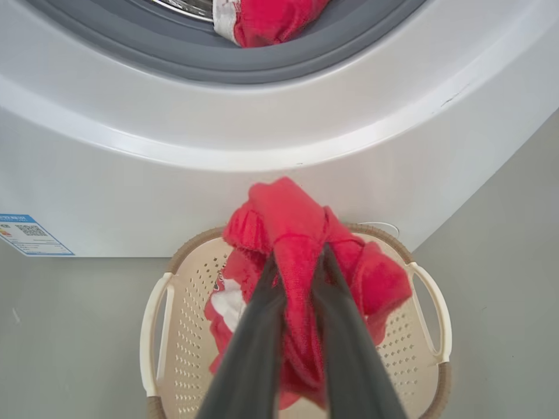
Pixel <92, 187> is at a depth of 30.3cm.
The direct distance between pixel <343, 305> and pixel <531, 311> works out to 60.7cm.
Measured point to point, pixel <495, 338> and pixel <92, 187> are 61.3cm apart.
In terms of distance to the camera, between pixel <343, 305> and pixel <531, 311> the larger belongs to pixel <531, 311>.
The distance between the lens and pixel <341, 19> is 21.5cm.
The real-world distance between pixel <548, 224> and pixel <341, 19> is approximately 70.3cm.
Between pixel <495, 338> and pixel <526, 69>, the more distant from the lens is pixel <495, 338>.
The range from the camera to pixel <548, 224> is 58.7cm.
